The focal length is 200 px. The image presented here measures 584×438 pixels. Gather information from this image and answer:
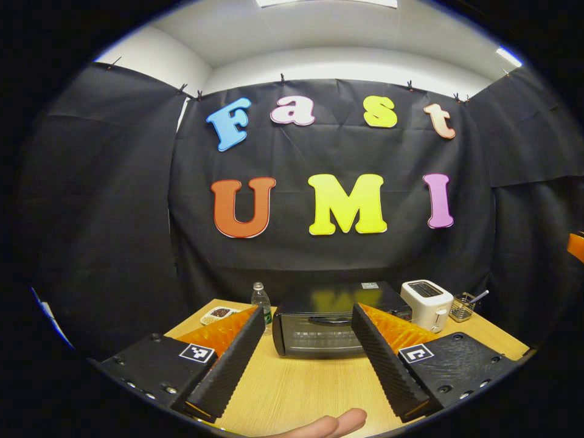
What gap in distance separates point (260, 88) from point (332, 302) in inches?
48.23

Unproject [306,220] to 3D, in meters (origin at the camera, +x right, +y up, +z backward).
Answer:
(0.063, -0.007, -0.818)

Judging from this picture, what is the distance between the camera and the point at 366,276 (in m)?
0.745

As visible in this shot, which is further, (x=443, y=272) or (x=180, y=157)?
(x=180, y=157)

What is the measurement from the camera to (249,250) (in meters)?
0.832

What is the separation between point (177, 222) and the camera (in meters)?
0.857

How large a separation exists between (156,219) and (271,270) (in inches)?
24.21

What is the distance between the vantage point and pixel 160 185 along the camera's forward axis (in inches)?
31.12

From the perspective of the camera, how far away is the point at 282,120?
33.98 inches

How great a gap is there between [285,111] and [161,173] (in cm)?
72.4

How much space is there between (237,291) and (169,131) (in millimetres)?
1008

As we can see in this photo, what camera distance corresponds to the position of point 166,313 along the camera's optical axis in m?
0.709

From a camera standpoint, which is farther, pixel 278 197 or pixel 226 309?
pixel 278 197

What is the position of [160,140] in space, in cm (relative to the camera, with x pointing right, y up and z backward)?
(-69.5, 46.2, -75.9)

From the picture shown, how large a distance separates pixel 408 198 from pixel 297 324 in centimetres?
72.7

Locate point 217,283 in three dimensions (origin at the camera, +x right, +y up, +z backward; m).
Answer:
(-0.369, -0.351, -0.848)

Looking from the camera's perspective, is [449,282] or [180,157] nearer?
[449,282]

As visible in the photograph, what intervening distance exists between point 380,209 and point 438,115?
74.7 centimetres

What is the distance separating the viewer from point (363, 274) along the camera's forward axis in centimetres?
74.8

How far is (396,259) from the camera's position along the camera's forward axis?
0.725m

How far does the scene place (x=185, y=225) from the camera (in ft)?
2.809
